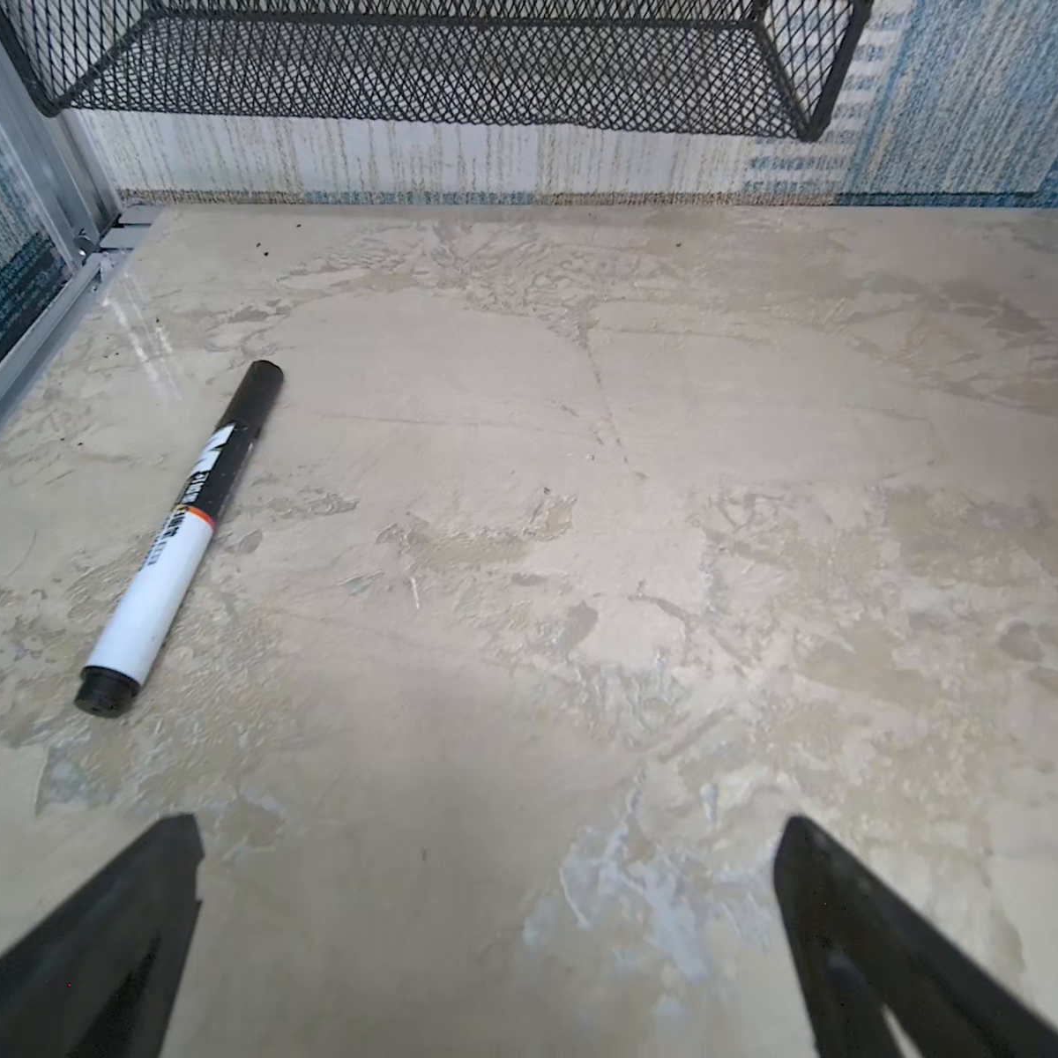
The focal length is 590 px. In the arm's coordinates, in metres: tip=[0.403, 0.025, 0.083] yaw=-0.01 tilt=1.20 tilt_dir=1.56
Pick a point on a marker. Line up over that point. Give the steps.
Marker: pixel (119, 666)
Going straight down, the gripper lands at: (479, 932)
Offset right in the image ≈ -0.104 m
Offset up in the image ≈ 0.060 m
Image right, in the arm's axes = (cos(yaw), sin(yaw)) = (cos(-0.01), sin(-0.01)) = (1.000, -0.010)
Image up, in the arm's axes = (-sin(yaw), cos(yaw)) = (0.010, 1.000)
Move = offset right × image right + offset up × image up = -0.104 × (1.000, -0.010) + 0.060 × (0.010, 1.000) = (-0.103, 0.061) m
New position = tip + move = (0.403, 0.025) + (-0.103, 0.061) = (0.300, 0.086) m
Length of the move = √((-0.103)² + 0.061²) = 0.120 m
Lined up already (within 0.02 m)? 0.120 ≥ 0.02, so no
